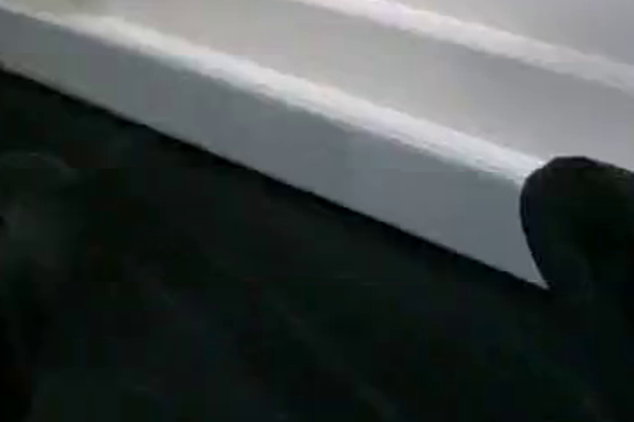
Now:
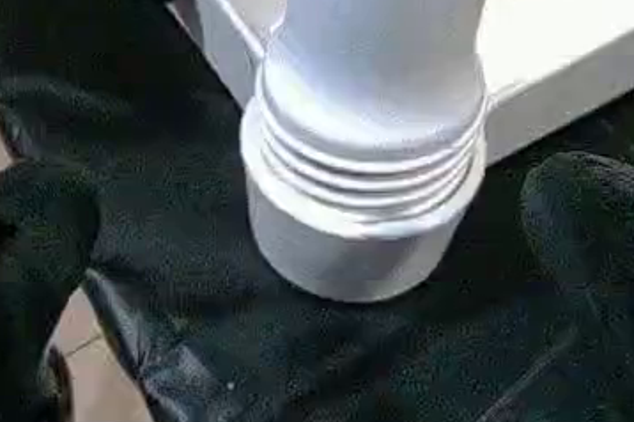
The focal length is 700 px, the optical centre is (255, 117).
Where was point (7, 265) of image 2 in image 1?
on the gripper
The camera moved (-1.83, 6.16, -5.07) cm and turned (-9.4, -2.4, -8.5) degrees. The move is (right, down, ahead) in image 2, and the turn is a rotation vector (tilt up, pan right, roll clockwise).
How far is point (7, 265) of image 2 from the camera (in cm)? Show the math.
In image 1: it moves with the camera, so can't triangulate
Depth ≈ 7.6 cm
